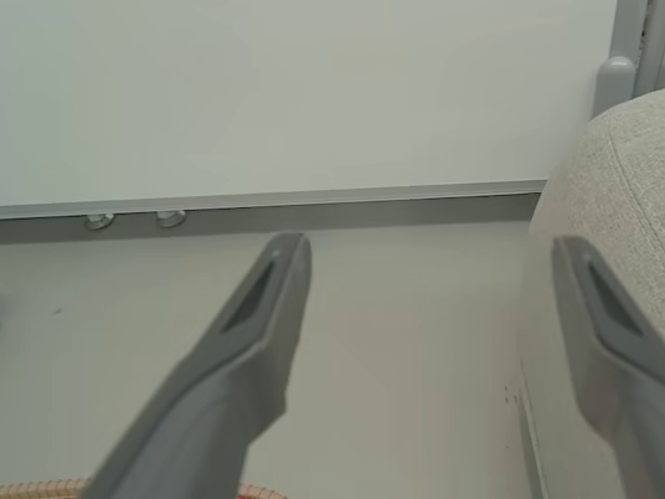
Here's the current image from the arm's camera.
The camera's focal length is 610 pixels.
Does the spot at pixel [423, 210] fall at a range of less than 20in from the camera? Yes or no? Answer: No
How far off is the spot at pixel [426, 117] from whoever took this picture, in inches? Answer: I'd say 26.3in.
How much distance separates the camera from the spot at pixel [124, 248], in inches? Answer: That's 33.2in.
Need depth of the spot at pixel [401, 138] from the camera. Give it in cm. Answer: About 68.9cm from the camera.
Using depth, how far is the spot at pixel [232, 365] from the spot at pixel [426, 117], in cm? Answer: About 61.7cm apart.
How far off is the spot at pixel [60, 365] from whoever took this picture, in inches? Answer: It's about 28.1in away.
